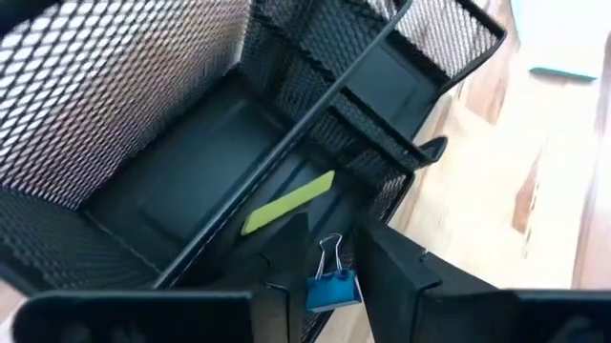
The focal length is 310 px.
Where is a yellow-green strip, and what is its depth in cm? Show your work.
Position in the image: (285, 202)
Endpoints: (242, 227), (332, 180)
Size in pixels = sqrt((332 - 242)^2 + (227 - 180)^2) = 102 px
Real size ≈ 5.2 cm
Depth = focal length * real size / size in pixels = 310 * 5.2 / 102 = 15.8 cm
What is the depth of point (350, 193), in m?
0.173
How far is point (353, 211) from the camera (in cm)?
17.2
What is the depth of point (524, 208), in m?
0.213
